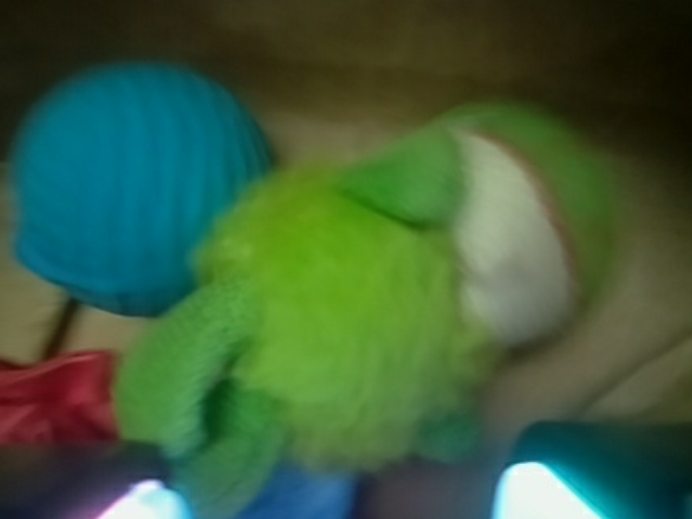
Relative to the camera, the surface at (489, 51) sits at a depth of nine centimetres.
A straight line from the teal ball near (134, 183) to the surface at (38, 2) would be five centimetres long.
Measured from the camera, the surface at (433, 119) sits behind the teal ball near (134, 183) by three centimetres.
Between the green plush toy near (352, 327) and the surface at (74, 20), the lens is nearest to the green plush toy near (352, 327).
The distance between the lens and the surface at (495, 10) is eight centimetres.
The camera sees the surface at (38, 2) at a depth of ten centimetres.
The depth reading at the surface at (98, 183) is seven centimetres.
